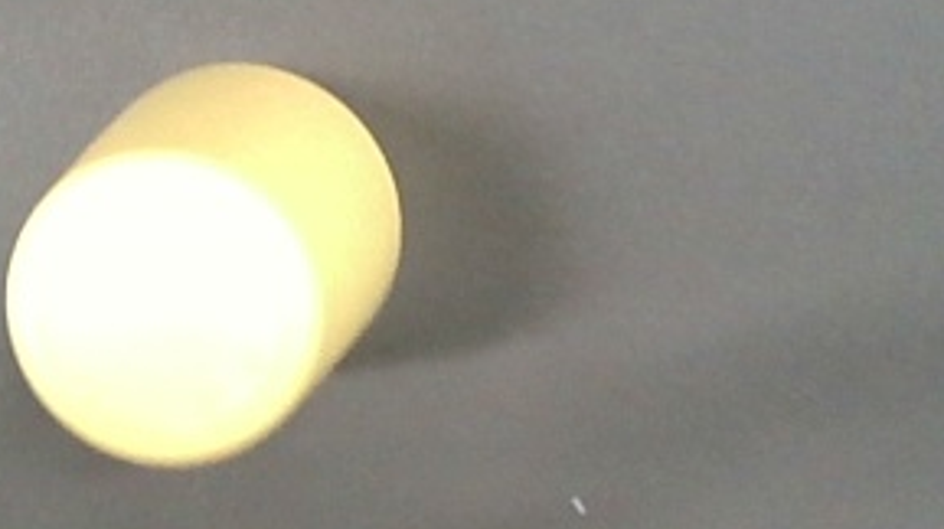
The real width of the yellow cup located at x=207, y=259 is roughly 2.2 inches.
The scene depth at the yellow cup located at x=207, y=259 is 8.5 inches.
